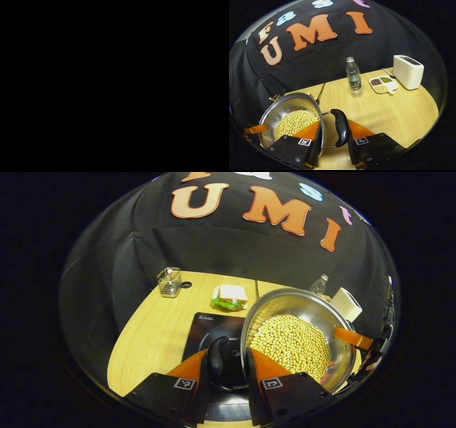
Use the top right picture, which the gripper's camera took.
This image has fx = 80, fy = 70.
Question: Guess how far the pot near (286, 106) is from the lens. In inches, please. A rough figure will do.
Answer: about 9in

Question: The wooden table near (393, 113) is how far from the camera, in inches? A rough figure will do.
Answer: about 10in

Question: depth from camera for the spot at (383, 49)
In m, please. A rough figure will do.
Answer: about 0.53m

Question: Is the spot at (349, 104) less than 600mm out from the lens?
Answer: yes

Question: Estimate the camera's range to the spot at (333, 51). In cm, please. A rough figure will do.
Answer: about 53cm

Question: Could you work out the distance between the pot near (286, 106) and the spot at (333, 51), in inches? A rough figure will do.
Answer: about 20in

